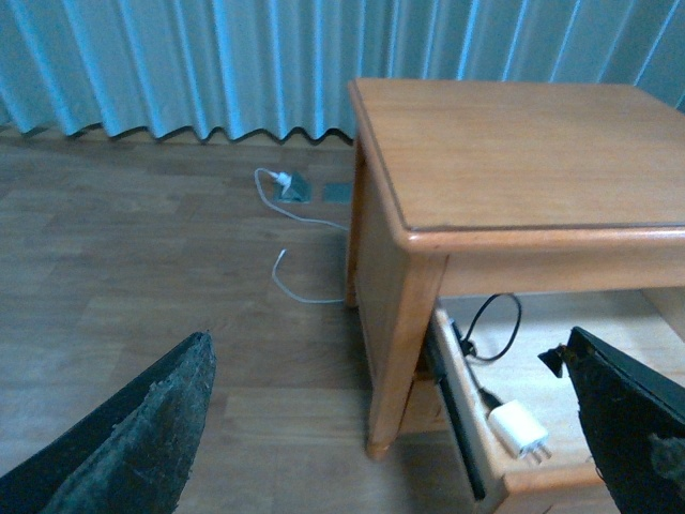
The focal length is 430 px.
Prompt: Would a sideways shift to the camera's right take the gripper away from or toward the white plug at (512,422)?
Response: toward

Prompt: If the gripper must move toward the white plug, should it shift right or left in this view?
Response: right

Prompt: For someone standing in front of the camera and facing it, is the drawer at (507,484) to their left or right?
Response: left

